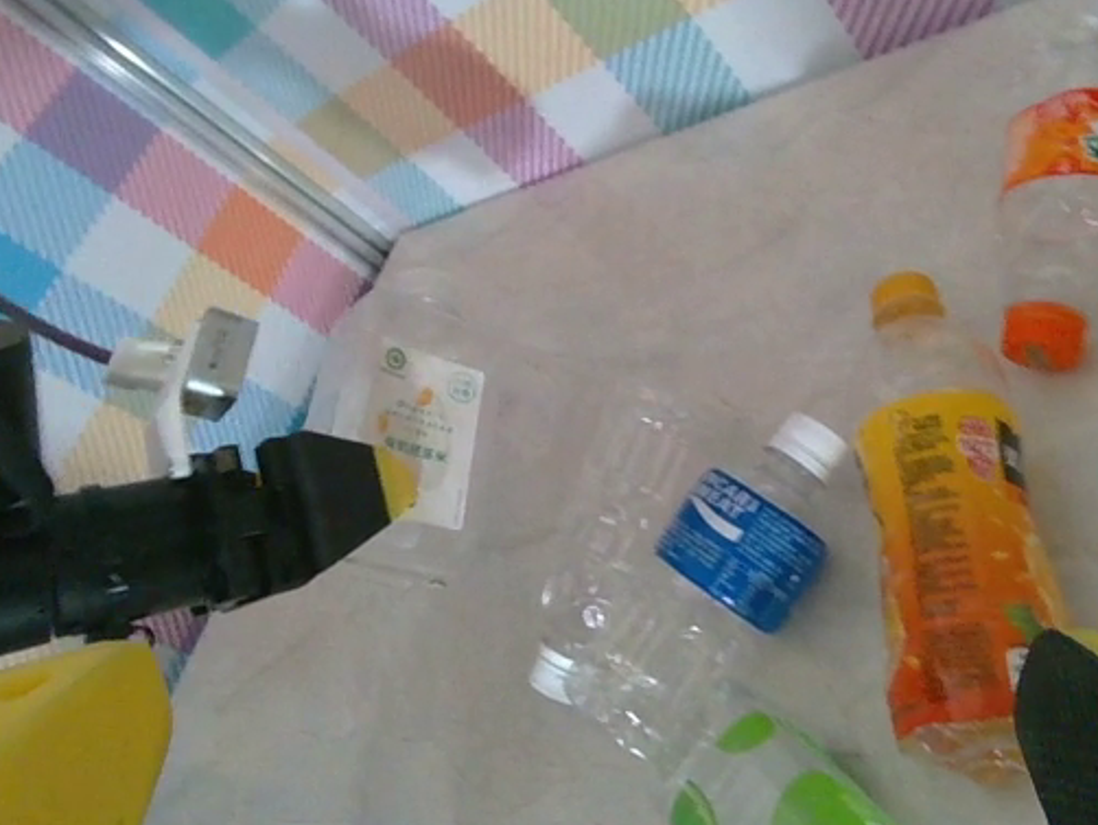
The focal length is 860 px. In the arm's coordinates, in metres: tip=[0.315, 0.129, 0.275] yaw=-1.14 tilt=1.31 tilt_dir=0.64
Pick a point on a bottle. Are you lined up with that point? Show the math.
Bottle: at (970, 594)
Spot straight below the gripper: below the image
Gap right in the image ≈ -0.004 m
Gap up in the image ≈ 0.100 m
Image right, in the arm's axes = (cos(yaw), sin(yaw)) = (cos(-1.14), sin(-1.14)) = (0.418, -0.909)
Image up, in the arm's axes = (-sin(yaw), cos(yaw)) = (0.909, 0.418)
Move = gap right · image right + gap up · image up = -0.004 · (0.418, -0.909) + 0.100 · (0.909, 0.418) = (0.089, 0.045) m
Goal = tip + move = (0.315, 0.129) + (0.089, 0.045) = (0.404, 0.174) m
Length of the move = √(0.089² + 0.045²) = 0.100 m
Lined up (within 0.02 m)? 0.100 ≥ 0.02, so no
